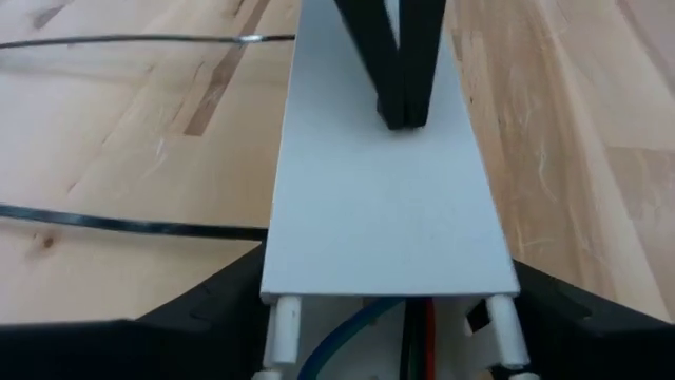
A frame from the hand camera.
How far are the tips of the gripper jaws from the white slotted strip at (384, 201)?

around 27 millimetres

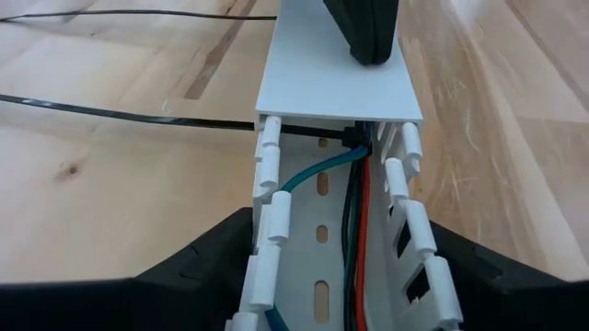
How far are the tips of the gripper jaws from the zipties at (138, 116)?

around 116 millimetres

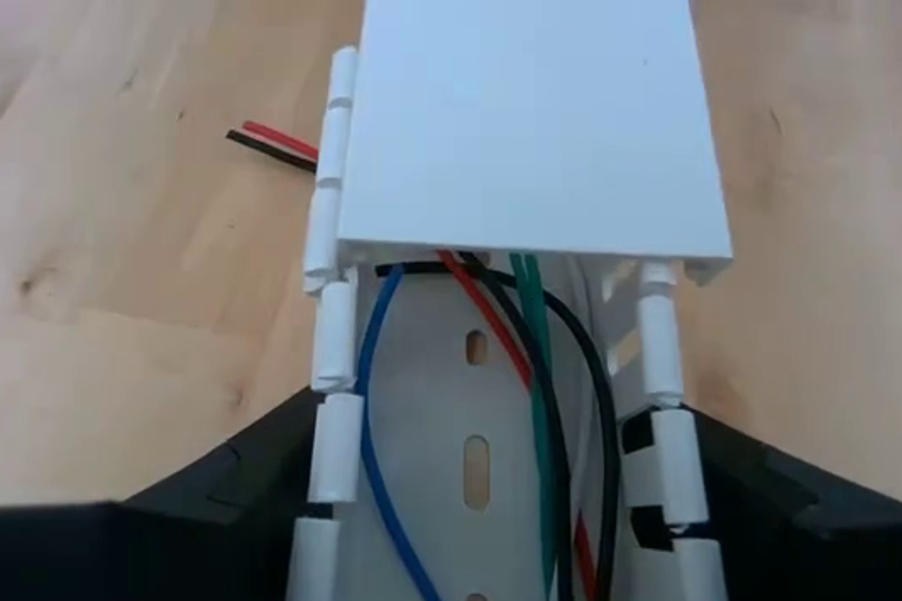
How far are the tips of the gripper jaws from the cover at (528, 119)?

around 55 millimetres

